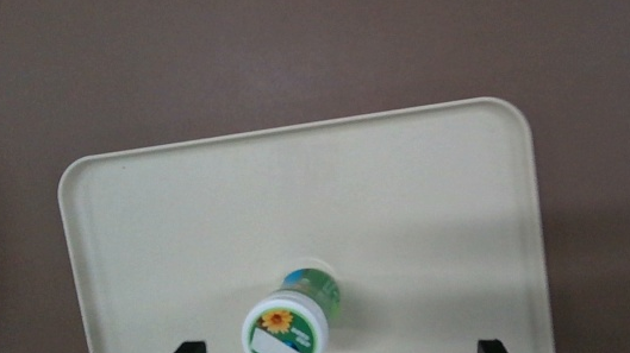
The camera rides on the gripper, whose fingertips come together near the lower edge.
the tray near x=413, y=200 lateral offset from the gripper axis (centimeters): right: 4.0
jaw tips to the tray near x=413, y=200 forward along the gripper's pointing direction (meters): 0.215
